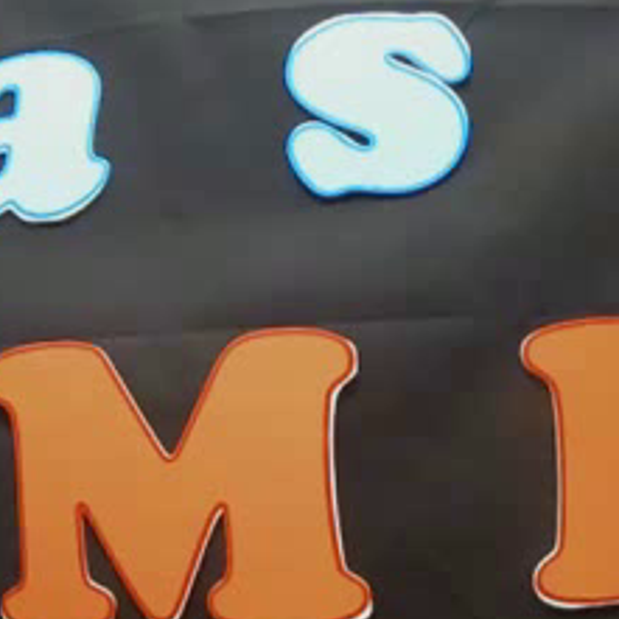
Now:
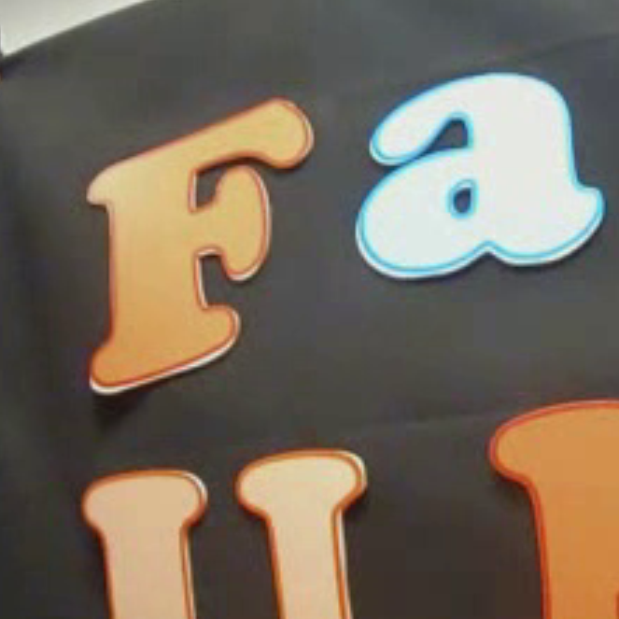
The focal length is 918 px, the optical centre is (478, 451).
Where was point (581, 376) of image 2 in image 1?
[69, 321]
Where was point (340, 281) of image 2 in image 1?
out of view
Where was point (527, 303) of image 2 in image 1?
[39, 256]
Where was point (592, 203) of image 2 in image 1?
[100, 171]
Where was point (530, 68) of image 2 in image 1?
[80, 48]
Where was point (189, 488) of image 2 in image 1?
out of view
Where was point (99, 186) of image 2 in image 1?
out of view
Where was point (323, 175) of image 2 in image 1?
out of view
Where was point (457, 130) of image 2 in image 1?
[8, 100]
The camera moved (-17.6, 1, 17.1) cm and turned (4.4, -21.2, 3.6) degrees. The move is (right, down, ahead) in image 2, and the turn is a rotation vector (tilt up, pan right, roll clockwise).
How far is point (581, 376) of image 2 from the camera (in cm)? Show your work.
Same point in image 1: (69, 321)
Lens distortion: too large to triangulate
Estimated depth ≈ 78.0 cm
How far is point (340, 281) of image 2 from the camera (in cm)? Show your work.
Same point in image 1: out of view, so can't triangulate
Estimated depth ≈ 87.3 cm
